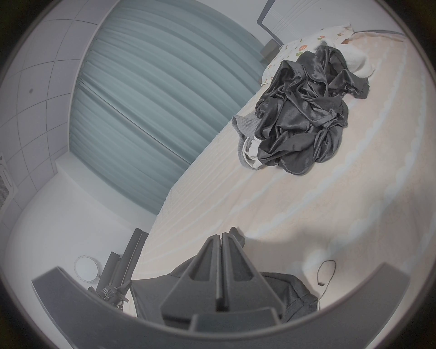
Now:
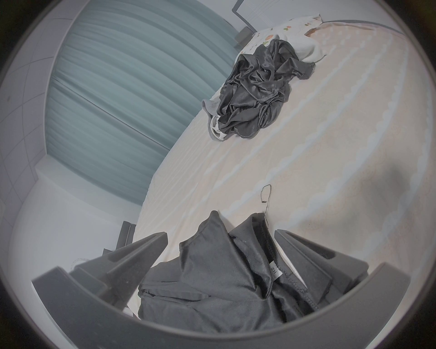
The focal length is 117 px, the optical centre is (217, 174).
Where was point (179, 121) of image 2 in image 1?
[203, 136]
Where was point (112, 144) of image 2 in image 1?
[134, 152]
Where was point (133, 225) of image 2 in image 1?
[145, 233]
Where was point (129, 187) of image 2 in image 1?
[147, 196]
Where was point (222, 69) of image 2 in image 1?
[249, 85]
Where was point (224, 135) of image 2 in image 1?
[260, 164]
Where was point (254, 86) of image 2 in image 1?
[305, 102]
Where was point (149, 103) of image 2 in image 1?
[174, 116]
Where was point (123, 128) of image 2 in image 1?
[146, 138]
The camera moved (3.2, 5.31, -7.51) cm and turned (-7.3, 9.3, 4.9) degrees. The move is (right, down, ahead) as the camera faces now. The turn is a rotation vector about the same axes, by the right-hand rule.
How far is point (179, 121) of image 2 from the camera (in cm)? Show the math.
In image 1: (203, 136)
Lens distortion: too large to triangulate
Estimated depth ≈ 140.0 cm
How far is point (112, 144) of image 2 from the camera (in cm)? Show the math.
In image 1: (134, 152)
Lens distortion: too large to triangulate
Estimated depth ≈ 138.2 cm
